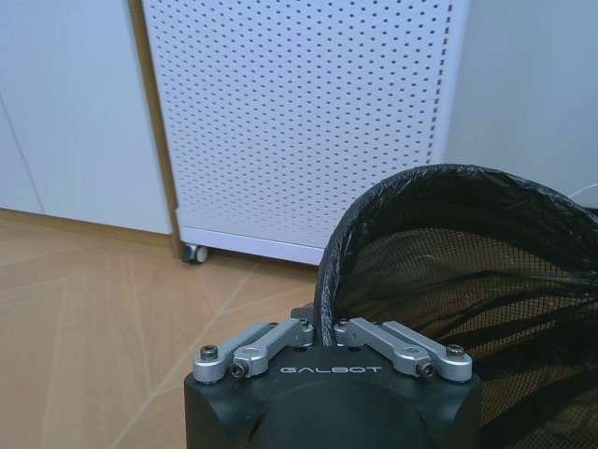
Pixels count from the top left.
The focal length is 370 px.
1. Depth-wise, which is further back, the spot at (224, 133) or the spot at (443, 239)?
The spot at (224, 133).
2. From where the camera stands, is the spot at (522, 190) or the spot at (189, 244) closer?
The spot at (522, 190).
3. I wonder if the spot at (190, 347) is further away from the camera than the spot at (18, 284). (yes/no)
No.
